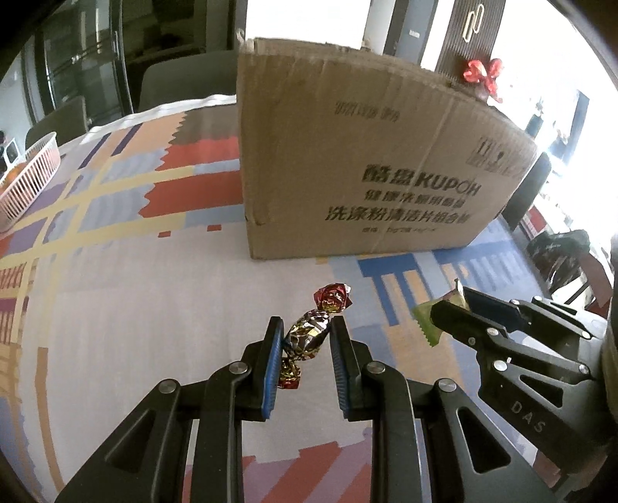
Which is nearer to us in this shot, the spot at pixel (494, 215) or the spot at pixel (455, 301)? spot at pixel (455, 301)
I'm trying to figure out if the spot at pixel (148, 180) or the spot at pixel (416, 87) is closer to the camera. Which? spot at pixel (416, 87)
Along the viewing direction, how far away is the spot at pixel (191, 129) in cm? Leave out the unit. 31.8
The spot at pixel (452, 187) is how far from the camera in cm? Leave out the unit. 13.9
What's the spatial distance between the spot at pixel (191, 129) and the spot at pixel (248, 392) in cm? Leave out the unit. 40.4
